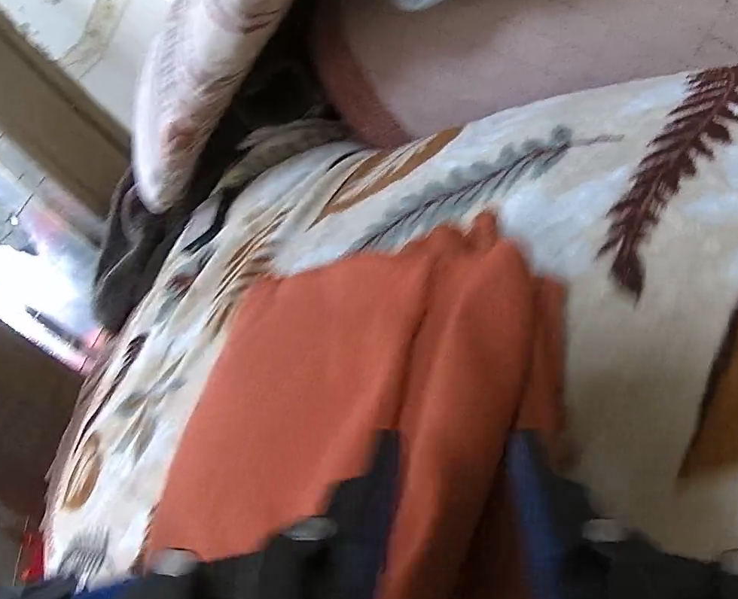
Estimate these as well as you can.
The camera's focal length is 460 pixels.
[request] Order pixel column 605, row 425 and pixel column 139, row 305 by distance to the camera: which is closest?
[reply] Pixel column 605, row 425.
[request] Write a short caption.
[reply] Gripper over an orange cloth on leaf-print fabric.
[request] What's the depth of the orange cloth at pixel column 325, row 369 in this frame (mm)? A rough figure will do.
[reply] Approx. 227 mm.
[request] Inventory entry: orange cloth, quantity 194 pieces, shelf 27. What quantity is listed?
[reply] The listed quantity is 194 pieces.
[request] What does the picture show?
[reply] A gripper with dark jaws is at an orange cloth lying on a cream, leaf-patterned fabric.
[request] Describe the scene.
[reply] An orange cloth lies partly folded on a cream surface covered with a leaf-patterned fabric. Dark gripper jaws reach in from the bottom edge. Behind the cloth are a pale pinkish object, a patterned light-coloured item that looks like a pillow, and some dark fabric, with a bright area at the left.
